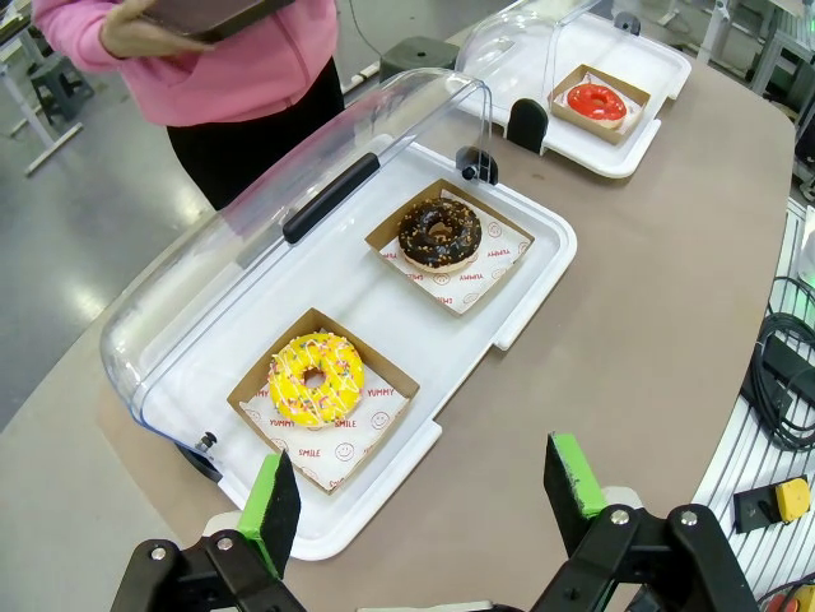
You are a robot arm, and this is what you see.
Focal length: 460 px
width of the chocolate-iced sprinkled donut at (439, 232): 90 mm
range to the yellow donut at (326, 353): 434 mm
the yellow donut at (326, 353) width (real): 90 mm
estimated depth of the red-glazed donut at (595, 102): 598 mm
